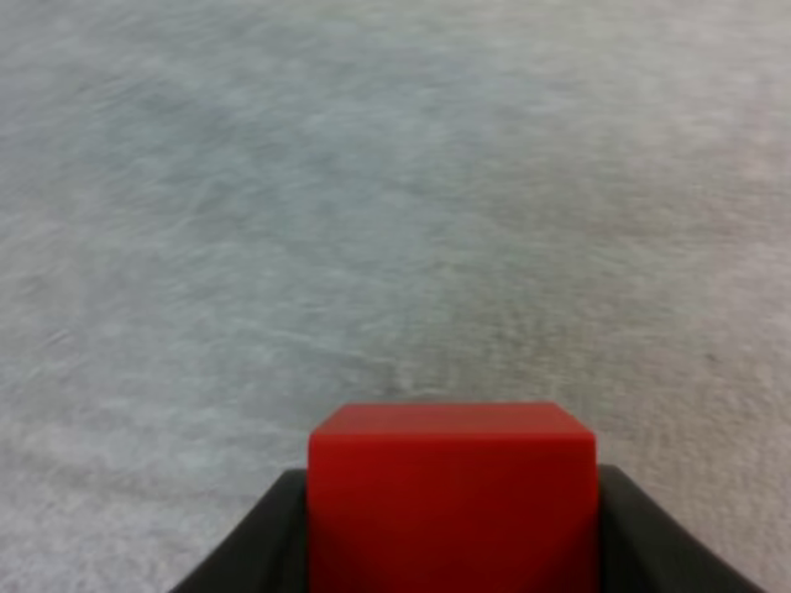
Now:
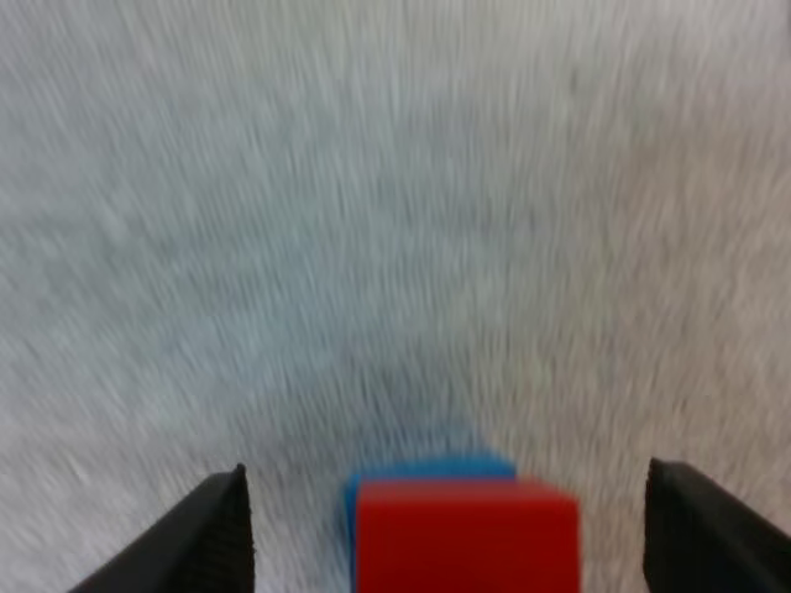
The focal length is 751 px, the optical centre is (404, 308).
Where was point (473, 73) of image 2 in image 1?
[654, 334]
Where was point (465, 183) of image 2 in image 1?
[631, 405]
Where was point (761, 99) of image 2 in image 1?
out of view
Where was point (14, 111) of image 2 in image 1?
[355, 284]
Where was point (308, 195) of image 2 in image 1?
[527, 387]
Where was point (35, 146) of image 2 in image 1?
[362, 310]
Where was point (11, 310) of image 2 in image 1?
[320, 414]
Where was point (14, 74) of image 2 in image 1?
[361, 259]
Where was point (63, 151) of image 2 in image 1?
[379, 318]
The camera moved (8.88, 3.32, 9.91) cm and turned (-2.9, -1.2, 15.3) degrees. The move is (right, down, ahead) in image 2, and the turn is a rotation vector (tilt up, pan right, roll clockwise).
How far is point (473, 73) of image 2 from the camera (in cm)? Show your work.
In image 1: (654, 334)
Lens distortion: small
With the camera's turn undone = (654, 334) rotated by (2.9, 1.2, -15.3) degrees = (665, 227)
Shift in x = 665 - 473 = 192 px
Pixels from centre = 665 - 404 = 261 px
Depth = (focal length · move right - pixels from centre · move ahead) / shift = (751 · 8.88 - 261 · 9.91) / 192 = (6668.88 - 2586.51) / 192 = 4082.37 / 192 = 21.3 cm
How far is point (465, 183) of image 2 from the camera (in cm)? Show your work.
In image 1: (631, 405)
Lens distortion: small
With the camera's turn undone = (631, 405) rotated by (2.9, 1.2, -15.3) degrees = (660, 302)
Shift in x = 660 - 465 = 195 px
Pixels from centre = 660 - 404 = 256 px
Depth = (focal length · move right - pixels from centre · move ahead) / shift = (751 · 8.88 - 256 · 9.91) / 195 = (6668.88 - 2536.96) / 195 = 4131.92 / 195 = 21.2 cm
